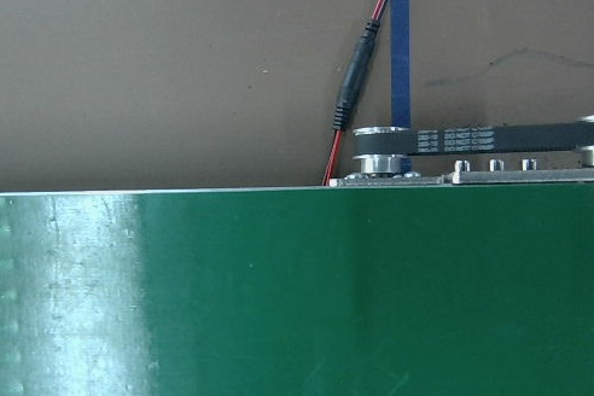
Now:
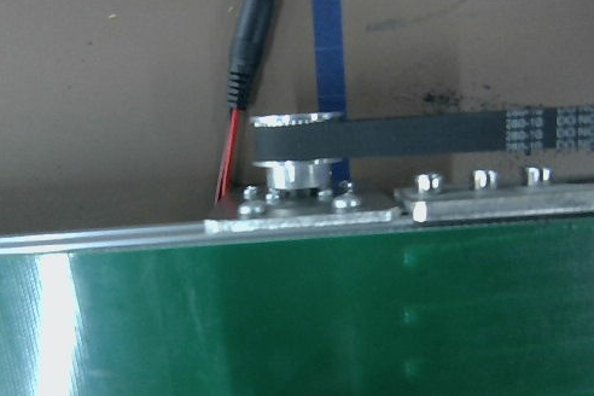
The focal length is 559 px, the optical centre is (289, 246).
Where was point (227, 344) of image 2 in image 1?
[339, 254]
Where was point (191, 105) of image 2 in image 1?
[309, 128]
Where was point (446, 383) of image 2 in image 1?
[471, 288]
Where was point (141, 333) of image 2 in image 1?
[289, 245]
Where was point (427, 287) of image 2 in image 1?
[461, 226]
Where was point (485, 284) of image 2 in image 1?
[496, 225]
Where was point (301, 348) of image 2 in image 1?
[383, 259]
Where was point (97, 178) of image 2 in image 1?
[244, 172]
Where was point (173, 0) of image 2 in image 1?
[303, 63]
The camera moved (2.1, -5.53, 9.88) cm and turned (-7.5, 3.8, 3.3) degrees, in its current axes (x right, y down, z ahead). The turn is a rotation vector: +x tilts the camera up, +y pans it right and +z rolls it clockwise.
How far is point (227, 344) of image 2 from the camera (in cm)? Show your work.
Same point in image 1: (339, 254)
Lens distortion: small
Corrected for the turn = (339, 254) rotated by (7.5, -3.8, -3.3) degrees = (300, 179)
Parallax in y = 179 - 344 = -165 px
Pixels from centre = 179 - 246 = -67 px
Depth = (focal length * move down - pixels from centre * move ahead) / parallax = (559 * (-5.53) - (-67) * 9.88) / (-165) = (-3091.27 - (-661.96)) / (-165) = -2429.31 / (-165) = 14.7 cm
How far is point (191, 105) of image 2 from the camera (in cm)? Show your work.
Same point in image 1: (309, 128)
Lens distortion: small
Corrected for the turn = (309, 128) rotated by (7.5, -3.8, -3.3) degrees = (263, 49)
Parallax in x = 263 - 191 = 72 px
Pixels from centre = 263 - 289 = -26 px
Depth = (focal length * move right - pixels from centre * move ahead) / parallax = (559 * 2.1 - (-26) * 9.88) / 72 = (1173.9 - (-256.88)) / 72 = 1430.78 / 72 = 19.9 cm
